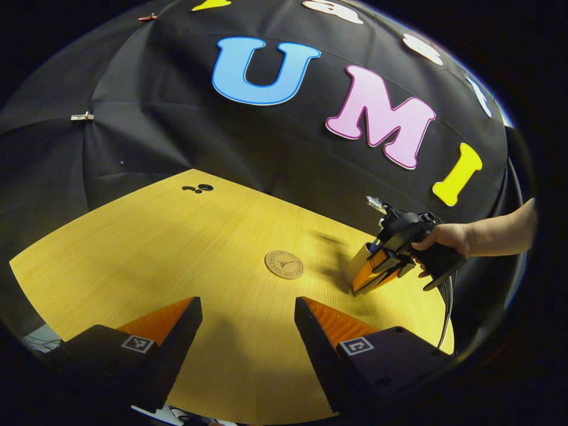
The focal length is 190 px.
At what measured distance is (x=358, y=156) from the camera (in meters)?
0.580

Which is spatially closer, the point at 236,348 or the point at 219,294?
the point at 236,348

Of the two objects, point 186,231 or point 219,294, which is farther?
point 186,231

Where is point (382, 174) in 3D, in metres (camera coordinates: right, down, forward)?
(0.357, -0.155, 0.602)

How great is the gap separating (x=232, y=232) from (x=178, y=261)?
6.39 inches

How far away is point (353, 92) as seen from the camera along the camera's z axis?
45.1cm

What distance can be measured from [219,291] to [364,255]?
0.304 m

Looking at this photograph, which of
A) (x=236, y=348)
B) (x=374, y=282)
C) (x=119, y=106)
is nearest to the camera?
(x=236, y=348)

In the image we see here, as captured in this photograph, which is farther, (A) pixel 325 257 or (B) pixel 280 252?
(A) pixel 325 257

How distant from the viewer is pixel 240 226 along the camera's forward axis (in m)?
0.461

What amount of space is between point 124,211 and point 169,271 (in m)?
0.227

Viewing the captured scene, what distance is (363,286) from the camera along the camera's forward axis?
33.5cm

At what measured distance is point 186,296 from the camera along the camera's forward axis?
8.98 inches

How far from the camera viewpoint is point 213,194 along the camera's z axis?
1.859ft

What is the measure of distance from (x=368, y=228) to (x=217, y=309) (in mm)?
691

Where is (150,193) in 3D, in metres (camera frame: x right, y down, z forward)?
(-0.368, -0.065, 0.431)

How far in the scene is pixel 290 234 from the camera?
1.686ft

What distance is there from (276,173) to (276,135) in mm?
156

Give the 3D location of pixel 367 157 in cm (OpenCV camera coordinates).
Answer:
(28.8, -21.2, 57.6)

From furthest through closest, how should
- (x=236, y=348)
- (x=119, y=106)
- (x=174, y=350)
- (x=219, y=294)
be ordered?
(x=119, y=106) > (x=219, y=294) > (x=236, y=348) > (x=174, y=350)

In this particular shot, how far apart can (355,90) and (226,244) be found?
629 millimetres

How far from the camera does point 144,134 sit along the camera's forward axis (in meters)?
0.499

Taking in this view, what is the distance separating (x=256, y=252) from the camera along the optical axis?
1.279 feet
